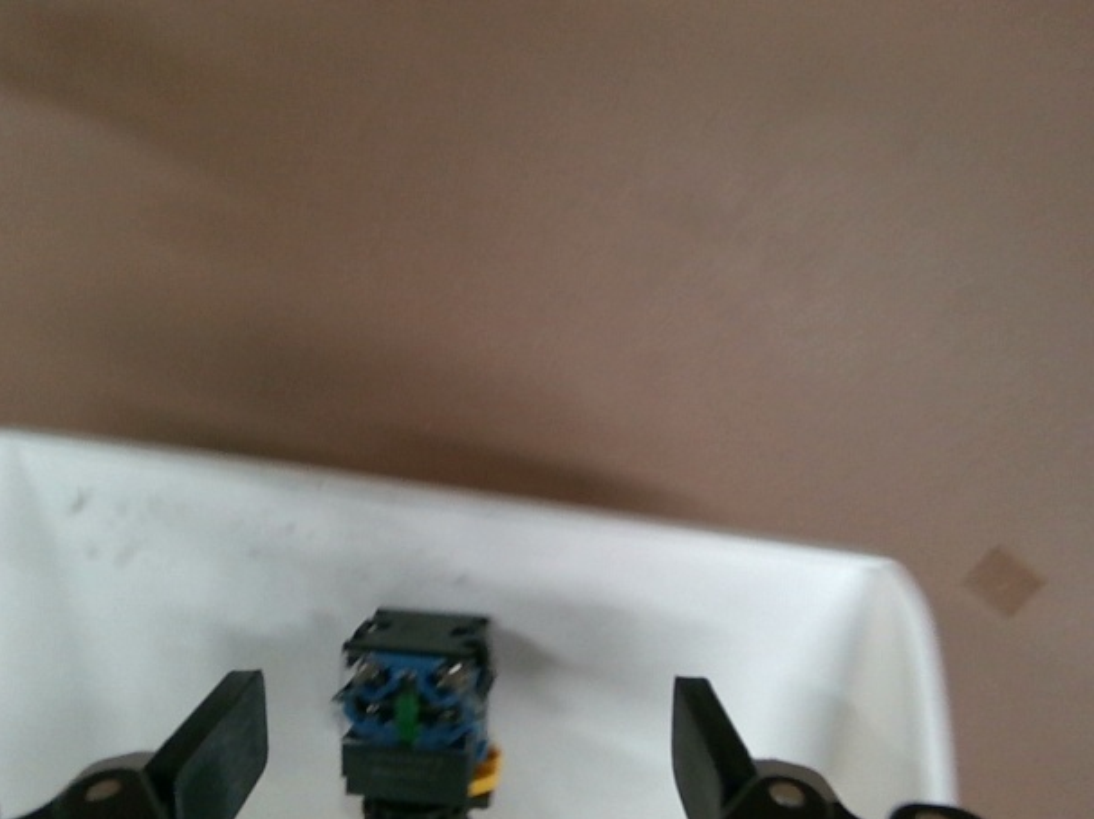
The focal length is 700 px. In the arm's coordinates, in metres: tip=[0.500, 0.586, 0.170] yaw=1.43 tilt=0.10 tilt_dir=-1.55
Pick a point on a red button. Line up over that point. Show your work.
Red button: at (417, 704)
Spot straight below the gripper: (489, 644)
Error right in the image ≈ -0.017 m
Error up in the image ≈ -0.011 m
Image right, in the arm's axes = (cos(yaw), sin(yaw)) = (cos(1.43), sin(1.43)) = (0.140, 0.990)
Image up, in the arm's axes = (-sin(yaw), cos(yaw)) = (-0.990, 0.140)
Move = error right × image right + error up × image up = -0.017 × (0.140, 0.990) + (-0.011) × (-0.990, 0.140) = (0.009, -0.018) m
Target = tip + move = (0.500, 0.586) + (0.009, -0.018) = (0.509, 0.568) m
Length of the move = √(0.009² + (-0.018)²) = 0.02012 m
Lined up already (within 0.02 m)? 0.02012 ≥ 0.02, so no
